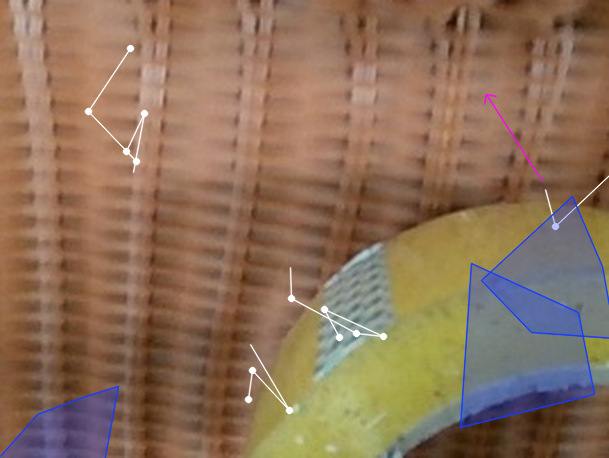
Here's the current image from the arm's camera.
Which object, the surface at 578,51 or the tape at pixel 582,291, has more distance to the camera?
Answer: surface at 578,51
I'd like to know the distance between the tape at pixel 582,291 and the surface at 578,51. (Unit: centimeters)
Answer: 9.0
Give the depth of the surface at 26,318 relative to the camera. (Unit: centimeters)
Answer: 21.1
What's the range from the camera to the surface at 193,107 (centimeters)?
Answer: 19.6
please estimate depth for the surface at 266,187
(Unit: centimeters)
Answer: 20.1
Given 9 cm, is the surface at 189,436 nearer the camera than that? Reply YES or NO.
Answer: NO
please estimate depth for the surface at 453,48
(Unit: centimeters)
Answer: 19.1
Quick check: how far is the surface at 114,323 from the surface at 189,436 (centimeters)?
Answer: 3.5
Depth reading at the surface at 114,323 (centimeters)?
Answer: 21.1
